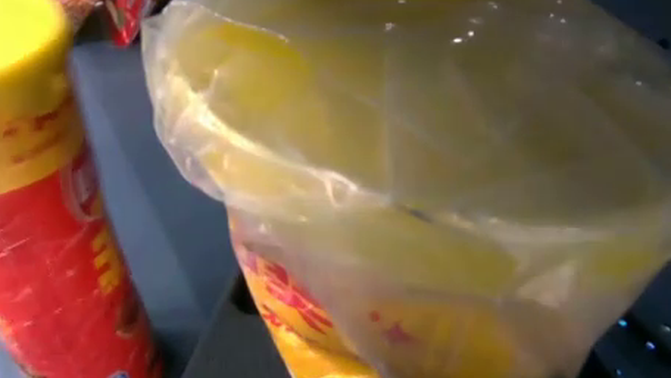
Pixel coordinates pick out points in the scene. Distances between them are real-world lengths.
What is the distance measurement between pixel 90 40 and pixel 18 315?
461mm

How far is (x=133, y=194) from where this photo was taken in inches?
14.91

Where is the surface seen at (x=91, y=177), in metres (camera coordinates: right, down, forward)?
(-0.084, -0.004, 0.165)

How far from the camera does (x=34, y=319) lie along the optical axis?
0.175m

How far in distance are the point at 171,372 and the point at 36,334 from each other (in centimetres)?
11.1

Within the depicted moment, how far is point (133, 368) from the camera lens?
0.762 feet

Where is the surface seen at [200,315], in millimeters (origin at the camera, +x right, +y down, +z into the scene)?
(-86, 81, 307)

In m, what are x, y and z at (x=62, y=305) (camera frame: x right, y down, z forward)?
(-0.101, 0.043, 0.177)

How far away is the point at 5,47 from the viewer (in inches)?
5.00

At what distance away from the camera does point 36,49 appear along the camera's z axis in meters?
0.127

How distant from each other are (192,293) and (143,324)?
86 mm

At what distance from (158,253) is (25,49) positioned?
0.233m

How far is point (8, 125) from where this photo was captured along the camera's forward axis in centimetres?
12.7

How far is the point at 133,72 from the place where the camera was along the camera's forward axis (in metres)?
0.504

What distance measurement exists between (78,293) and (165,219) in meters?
0.188

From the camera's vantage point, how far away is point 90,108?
453 mm

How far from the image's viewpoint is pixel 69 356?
0.644ft

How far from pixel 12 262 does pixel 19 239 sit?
0.011 meters
